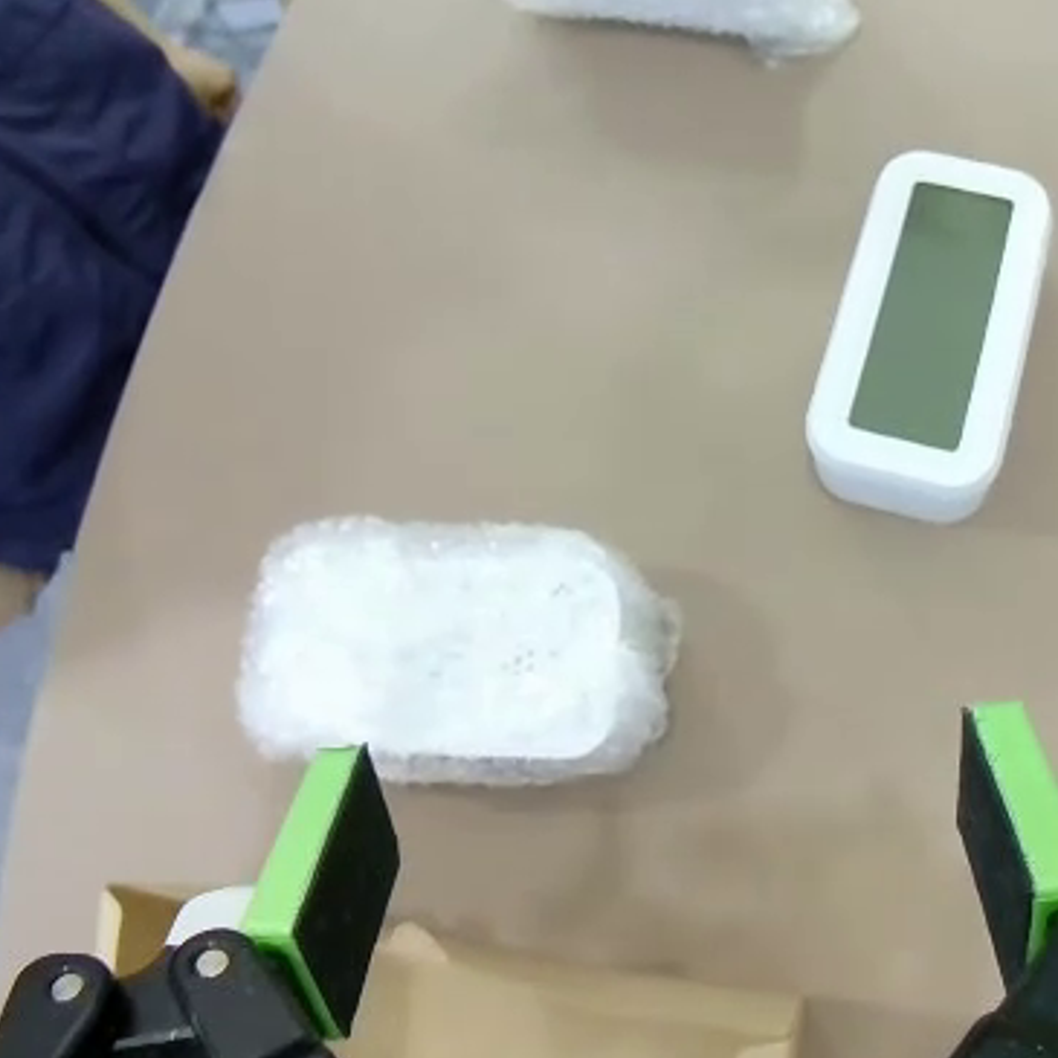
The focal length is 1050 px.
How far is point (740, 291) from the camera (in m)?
0.447
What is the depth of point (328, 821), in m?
0.121
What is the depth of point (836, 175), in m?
0.458
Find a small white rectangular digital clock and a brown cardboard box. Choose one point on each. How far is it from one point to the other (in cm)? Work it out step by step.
Small white rectangular digital clock: at (931, 326), depth ~ 37.5 cm
Brown cardboard box: at (468, 1036), depth ~ 35.8 cm
Difference in the image plane ~ 32.1 cm
Depth difference = 37.5 - 35.8 = 1.7 cm
Straight-line distance = sqrt(difference in the image plane**2 + depth difference**2) = sqrt(32.1**2 + 1.7**2) = 32.1 cm
